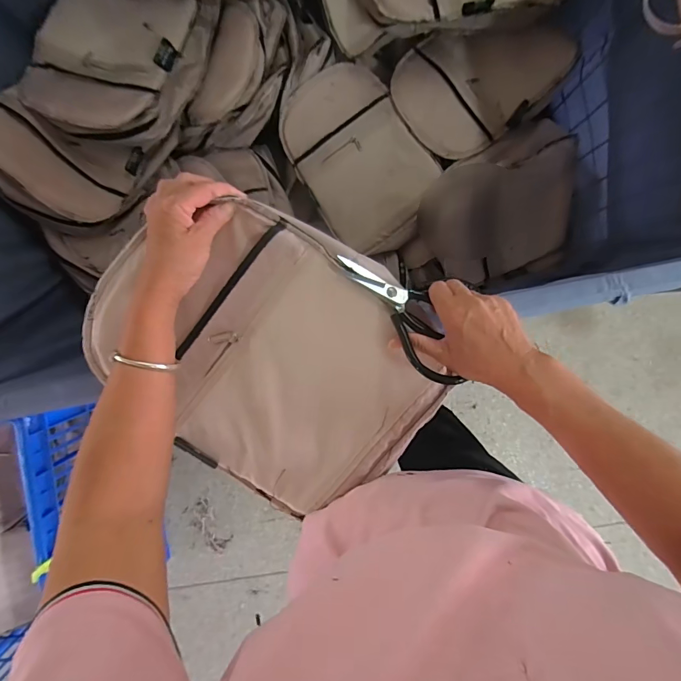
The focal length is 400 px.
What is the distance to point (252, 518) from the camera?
1275mm

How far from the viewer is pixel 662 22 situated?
0.511 metres

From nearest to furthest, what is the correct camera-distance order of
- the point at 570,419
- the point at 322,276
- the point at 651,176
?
the point at 570,419, the point at 322,276, the point at 651,176

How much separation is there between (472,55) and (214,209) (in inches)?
30.70

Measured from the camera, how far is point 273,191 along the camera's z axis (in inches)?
36.50

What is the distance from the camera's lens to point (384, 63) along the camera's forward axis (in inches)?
37.15

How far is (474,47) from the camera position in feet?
2.843

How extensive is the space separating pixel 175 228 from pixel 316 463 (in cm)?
30.0

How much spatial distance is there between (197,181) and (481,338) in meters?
0.325

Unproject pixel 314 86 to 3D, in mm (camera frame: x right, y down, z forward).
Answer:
(-56, -545, 866)

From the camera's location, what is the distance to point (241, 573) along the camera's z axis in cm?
128.4

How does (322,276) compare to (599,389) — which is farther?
(599,389)

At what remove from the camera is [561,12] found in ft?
2.611

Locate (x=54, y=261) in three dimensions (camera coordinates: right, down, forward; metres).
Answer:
(-0.605, -0.168, 0.853)

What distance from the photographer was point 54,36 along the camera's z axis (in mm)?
788

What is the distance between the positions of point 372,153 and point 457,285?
2.028 ft

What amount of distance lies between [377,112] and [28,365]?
0.851 m

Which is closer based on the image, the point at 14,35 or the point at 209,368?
the point at 209,368

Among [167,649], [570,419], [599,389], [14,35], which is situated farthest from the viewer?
[599,389]

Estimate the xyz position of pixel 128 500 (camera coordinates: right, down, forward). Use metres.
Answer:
(-0.175, 0.132, 0.333)

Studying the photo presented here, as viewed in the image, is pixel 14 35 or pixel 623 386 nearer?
pixel 14 35

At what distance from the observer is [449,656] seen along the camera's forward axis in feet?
0.691

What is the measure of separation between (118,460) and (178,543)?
1116 mm
